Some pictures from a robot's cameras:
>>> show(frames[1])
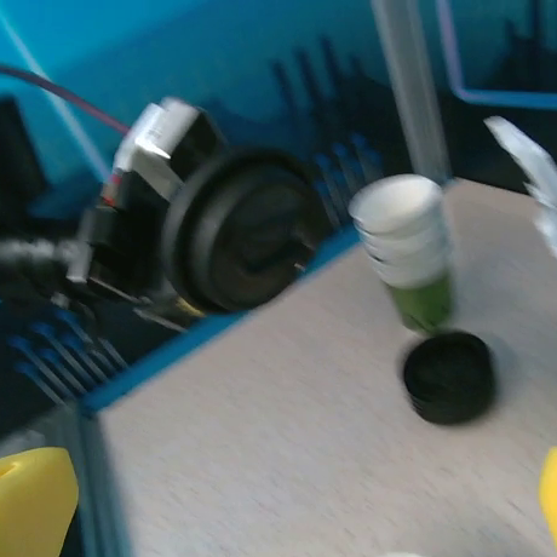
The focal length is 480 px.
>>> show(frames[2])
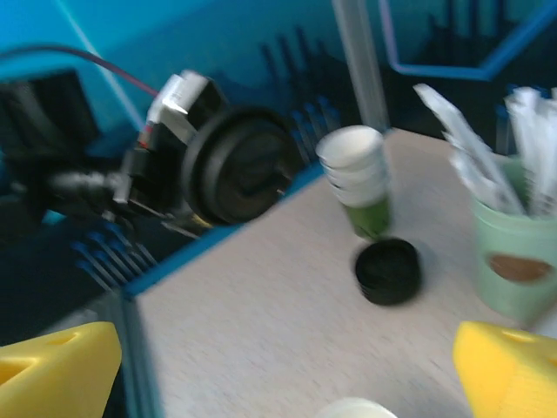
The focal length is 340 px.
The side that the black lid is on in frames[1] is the right.
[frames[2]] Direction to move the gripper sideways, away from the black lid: left.
